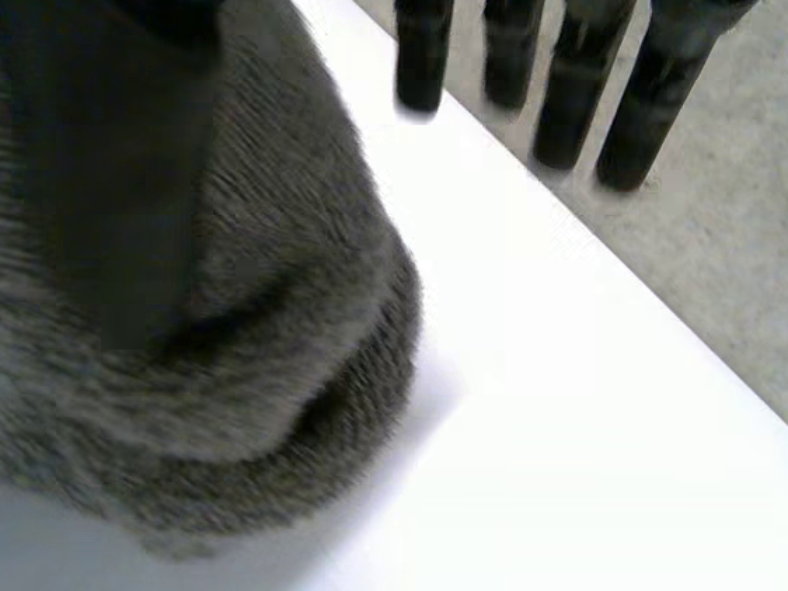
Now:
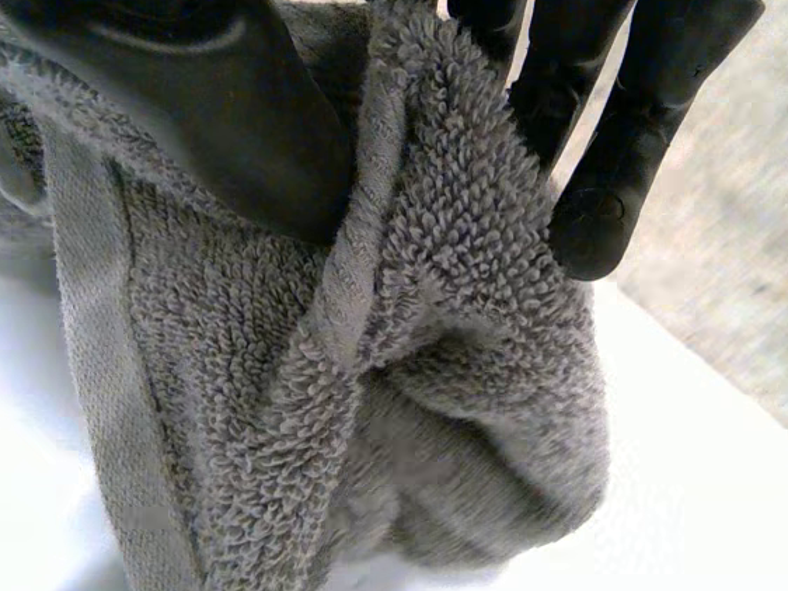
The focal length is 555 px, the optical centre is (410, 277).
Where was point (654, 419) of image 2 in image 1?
[690, 442]
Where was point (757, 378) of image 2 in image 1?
out of view
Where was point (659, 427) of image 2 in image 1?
[696, 452]
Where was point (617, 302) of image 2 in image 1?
[654, 304]
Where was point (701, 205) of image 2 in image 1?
[760, 206]
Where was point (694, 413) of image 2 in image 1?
[732, 435]
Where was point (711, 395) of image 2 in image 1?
[749, 414]
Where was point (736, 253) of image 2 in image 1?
out of view
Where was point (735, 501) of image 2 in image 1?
[773, 541]
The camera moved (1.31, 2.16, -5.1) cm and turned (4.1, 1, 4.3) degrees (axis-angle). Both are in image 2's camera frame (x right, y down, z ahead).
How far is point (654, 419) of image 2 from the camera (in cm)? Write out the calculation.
Same point in image 1: (690, 442)
Lens distortion: small
Without the rotation = (690, 442) rotated by (-4.1, -1, -4.3) degrees = (697, 463)
Disparity in y = 463 − 419 = 44 px
Pixels from centre = 463 − 277 = 186 px
Depth = (focal length × move down − pixels from centre × move ahead) / disparity = (555 × 2.16 − 186 × (-5.1)) / 44 = (1198.8 − (-948.6)) / 44 = 2147.4 / 44 = 48.8 cm
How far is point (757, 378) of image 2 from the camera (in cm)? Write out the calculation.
Same point in image 1: out of view, so can't triangulate
Estimated depth ≈ 61.3 cm
